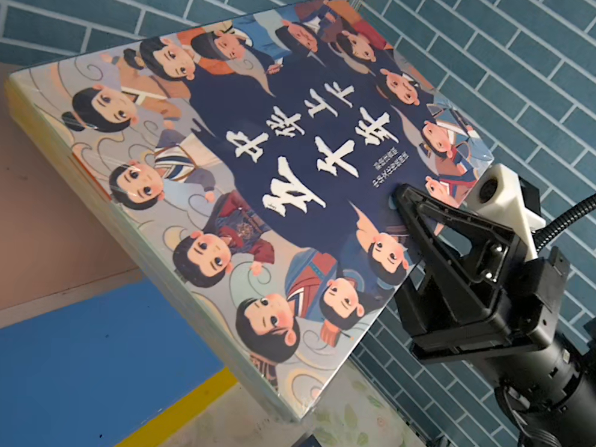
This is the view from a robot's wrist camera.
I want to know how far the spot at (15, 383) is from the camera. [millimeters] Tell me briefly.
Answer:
From the lens, the spot at (15, 383) is about 433 mm away.
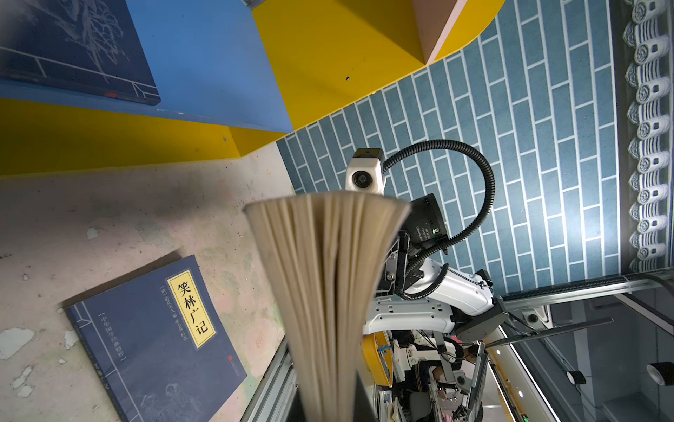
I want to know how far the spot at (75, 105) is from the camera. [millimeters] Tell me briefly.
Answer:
From the lens, the spot at (75, 105) is about 141 mm away.
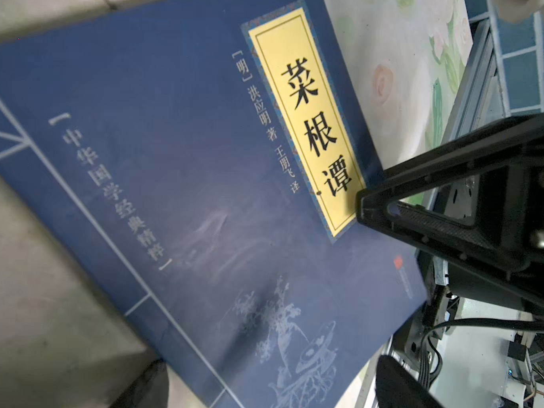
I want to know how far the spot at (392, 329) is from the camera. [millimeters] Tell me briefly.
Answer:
From the lens, the spot at (392, 329) is about 169 mm away.
